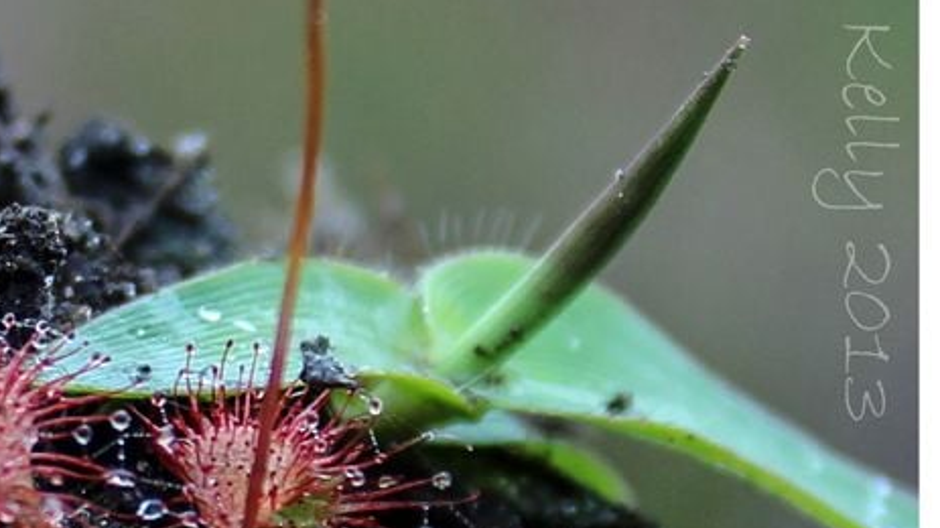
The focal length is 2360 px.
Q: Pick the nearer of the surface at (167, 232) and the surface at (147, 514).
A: surface at (147, 514)
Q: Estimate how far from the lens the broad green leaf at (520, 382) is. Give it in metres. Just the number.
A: 0.090
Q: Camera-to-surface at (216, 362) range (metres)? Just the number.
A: 0.081
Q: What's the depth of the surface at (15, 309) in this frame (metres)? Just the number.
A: 0.082
